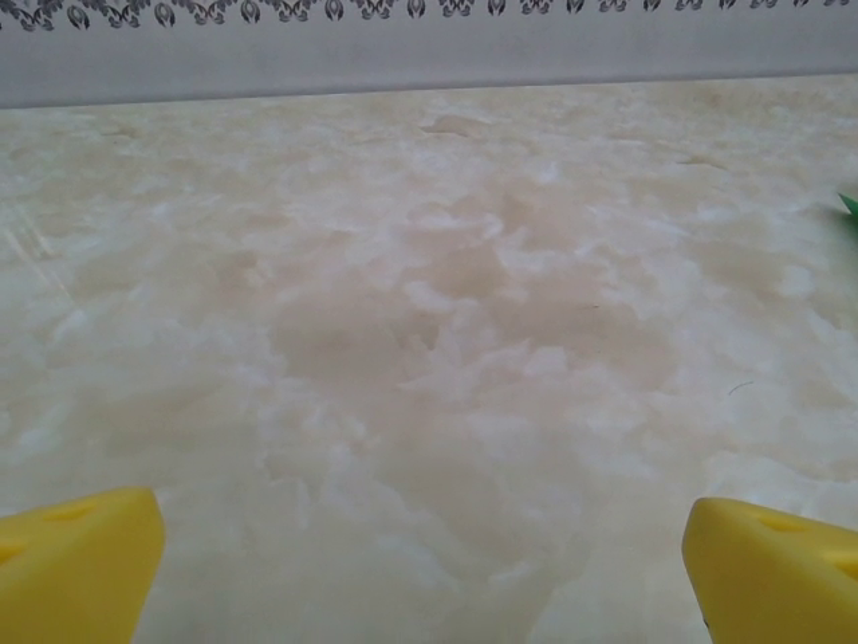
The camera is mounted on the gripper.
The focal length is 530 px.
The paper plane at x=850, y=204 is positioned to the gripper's right.
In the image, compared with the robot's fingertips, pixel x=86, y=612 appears lower.
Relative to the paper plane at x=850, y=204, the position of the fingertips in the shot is lower.
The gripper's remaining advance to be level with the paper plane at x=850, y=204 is 20.9 cm.
